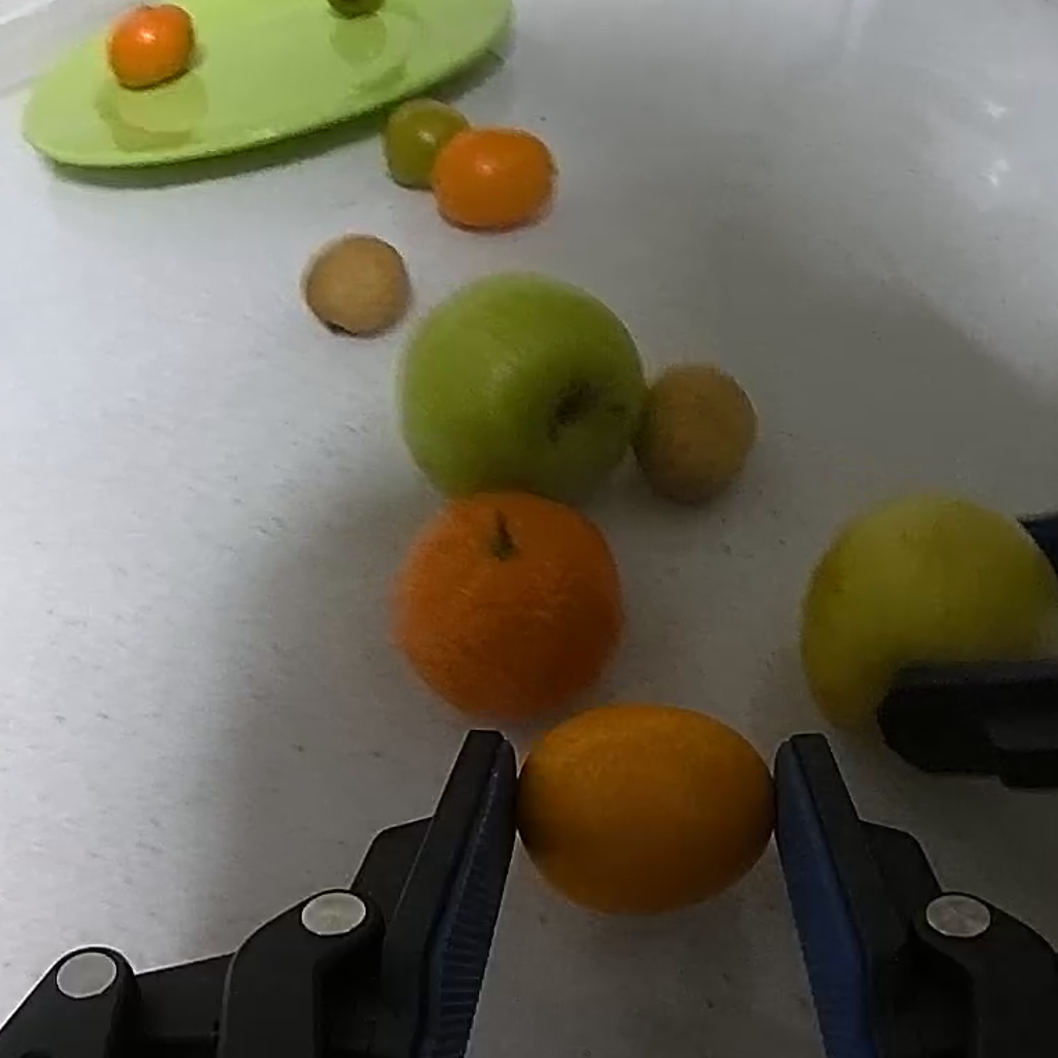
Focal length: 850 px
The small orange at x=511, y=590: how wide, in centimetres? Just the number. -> 3.9
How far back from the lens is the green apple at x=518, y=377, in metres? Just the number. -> 0.153
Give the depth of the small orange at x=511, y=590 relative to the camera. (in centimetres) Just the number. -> 13.7
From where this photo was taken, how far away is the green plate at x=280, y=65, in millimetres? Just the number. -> 306
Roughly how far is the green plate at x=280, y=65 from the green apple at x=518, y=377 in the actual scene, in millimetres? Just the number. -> 270
